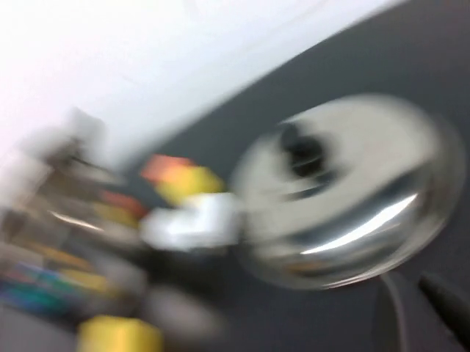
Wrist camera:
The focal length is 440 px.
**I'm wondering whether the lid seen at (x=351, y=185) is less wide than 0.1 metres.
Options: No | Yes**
No

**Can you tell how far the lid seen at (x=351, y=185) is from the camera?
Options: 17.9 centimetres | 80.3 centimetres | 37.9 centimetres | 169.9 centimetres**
37.9 centimetres

